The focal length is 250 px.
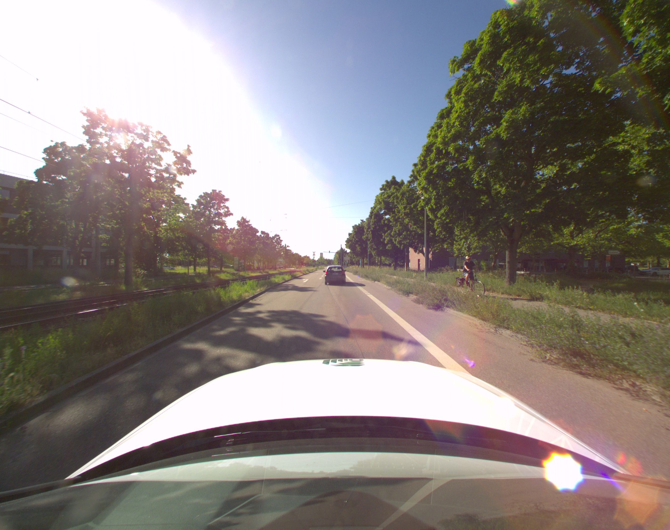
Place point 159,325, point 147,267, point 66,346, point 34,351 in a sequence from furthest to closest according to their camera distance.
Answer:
point 147,267, point 159,325, point 66,346, point 34,351

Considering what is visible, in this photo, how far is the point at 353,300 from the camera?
10612mm

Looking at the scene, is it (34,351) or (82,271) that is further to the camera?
(82,271)

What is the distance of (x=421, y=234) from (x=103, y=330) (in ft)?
73.4

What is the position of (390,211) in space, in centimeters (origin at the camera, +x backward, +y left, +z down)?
(-3336, -671, -683)

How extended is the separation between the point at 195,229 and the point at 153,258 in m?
15.1

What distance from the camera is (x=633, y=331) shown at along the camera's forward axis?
337 cm

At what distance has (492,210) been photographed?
1195 centimetres

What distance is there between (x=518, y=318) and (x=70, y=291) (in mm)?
20222

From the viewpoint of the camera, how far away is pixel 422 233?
910 inches

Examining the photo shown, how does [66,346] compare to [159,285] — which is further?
[159,285]

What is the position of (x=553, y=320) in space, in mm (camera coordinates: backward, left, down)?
(-4520, -3856, 1009)

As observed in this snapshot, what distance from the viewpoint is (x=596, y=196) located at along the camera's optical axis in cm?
795

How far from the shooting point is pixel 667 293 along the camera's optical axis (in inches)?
488

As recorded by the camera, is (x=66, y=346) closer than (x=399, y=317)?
Yes

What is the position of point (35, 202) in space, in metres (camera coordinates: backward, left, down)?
(-22.87, 27.76, -5.50)

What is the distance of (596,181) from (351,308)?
8.71 meters

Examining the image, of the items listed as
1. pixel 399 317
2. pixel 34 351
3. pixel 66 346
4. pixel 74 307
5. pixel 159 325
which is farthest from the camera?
pixel 74 307

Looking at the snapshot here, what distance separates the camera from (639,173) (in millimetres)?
8778

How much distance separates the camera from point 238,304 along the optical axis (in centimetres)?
980

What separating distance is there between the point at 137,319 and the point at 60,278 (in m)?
29.7

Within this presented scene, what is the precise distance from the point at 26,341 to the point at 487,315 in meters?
8.65

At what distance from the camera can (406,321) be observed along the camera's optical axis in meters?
6.71
